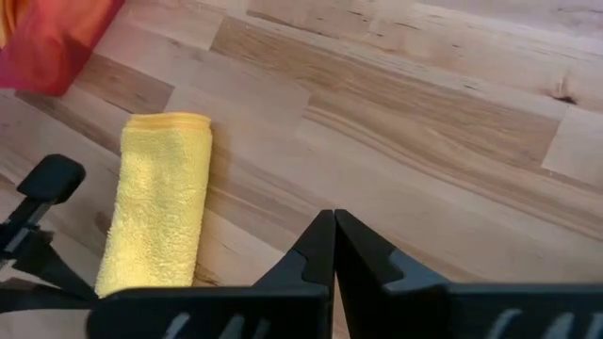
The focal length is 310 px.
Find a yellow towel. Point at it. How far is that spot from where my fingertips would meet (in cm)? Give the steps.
Where the fingertips would meet: at (336, 222), depth ≈ 10.9 cm
Yellow towel: at (149, 259), depth ≈ 24.4 cm
Ahead = object depth − fingertip depth = 24.4 − 10.9 = 13.5 cm
Right of the fingertips ≈ -13.8 cm
Down from the fingertips ≈ 5.3 cm
Straight-line distance = √(ahead² + right² + down²) = √(13.5² + (-13.8)² + 5.3²) = 20.0 cm
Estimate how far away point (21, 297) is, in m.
0.229
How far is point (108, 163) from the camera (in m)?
0.309
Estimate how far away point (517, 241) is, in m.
0.196
